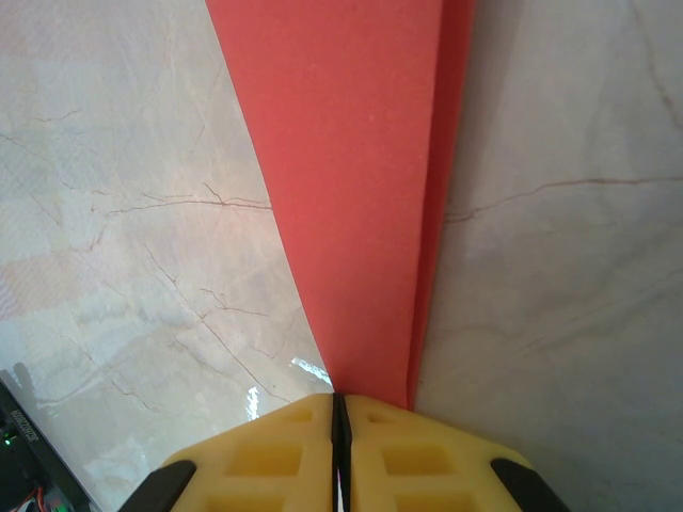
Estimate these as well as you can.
Input: How far away from the viewer does pixel (508, 241) sit (m)?
Output: ~0.060 meters
Input: How far from the camera would you say pixel (391, 128) is (m)?
Output: ~0.064 meters
Input: Which would the camera see as farther away: pixel (388, 106) or pixel (169, 444)?
Output: Pixel (169, 444)
Input: If I'm looking through this camera, how far away is pixel (291, 362) (m)?
Output: ~0.101 meters
Input: Give me the depth of pixel (490, 349). Measure in m.
Output: ~0.067 meters
Input: what depth is pixel (149, 34) at
Measure in m.
Output: ~0.098 meters
